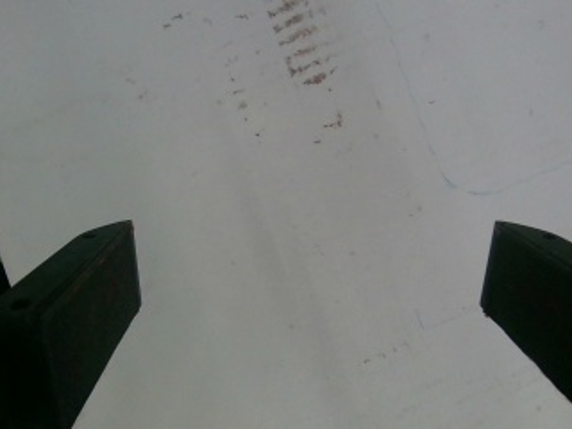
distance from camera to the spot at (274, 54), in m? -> 0.27 metres
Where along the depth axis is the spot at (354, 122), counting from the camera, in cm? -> 28 centimetres
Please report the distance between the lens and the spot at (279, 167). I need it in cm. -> 27 centimetres
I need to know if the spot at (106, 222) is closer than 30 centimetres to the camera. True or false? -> true
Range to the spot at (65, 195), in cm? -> 26 centimetres
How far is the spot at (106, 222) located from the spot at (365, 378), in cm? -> 21 centimetres
